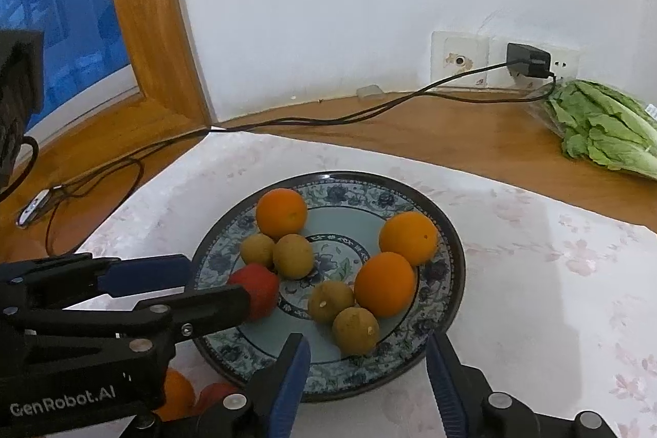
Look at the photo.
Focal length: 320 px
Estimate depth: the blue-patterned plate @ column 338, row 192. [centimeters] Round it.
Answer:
24cm.
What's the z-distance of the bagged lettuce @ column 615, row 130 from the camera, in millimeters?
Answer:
265mm.
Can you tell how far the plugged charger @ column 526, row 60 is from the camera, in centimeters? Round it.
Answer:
33cm.
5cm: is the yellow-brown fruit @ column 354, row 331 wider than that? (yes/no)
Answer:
No.
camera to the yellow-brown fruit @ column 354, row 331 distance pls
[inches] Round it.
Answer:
6in.
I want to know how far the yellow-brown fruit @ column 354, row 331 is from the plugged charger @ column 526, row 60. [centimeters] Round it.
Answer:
41cm.
